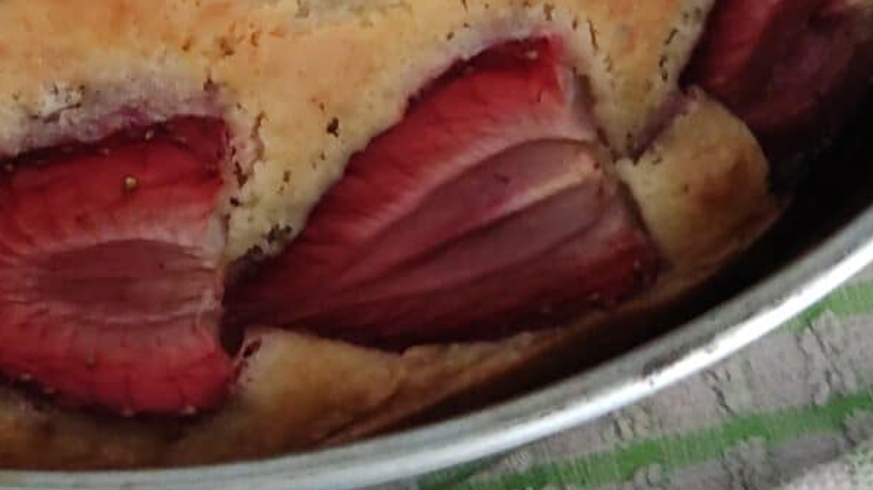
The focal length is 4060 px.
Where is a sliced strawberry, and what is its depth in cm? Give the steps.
Pixel: (464, 218)
Opposite edges: (237, 321), (605, 155)
Size in pixels = √((605 − 237)² + (321 − 155)²) = 404 px
Real size ≈ 4.7 cm
Depth = focal length × real size ÷ size in pixels = 4060 × 4.7 ÷ 404 = 47.2 cm
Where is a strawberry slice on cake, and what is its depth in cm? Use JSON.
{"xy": [66, 269], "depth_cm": 45.9}
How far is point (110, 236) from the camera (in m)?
0.46
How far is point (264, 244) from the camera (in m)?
0.47
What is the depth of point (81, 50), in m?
0.46
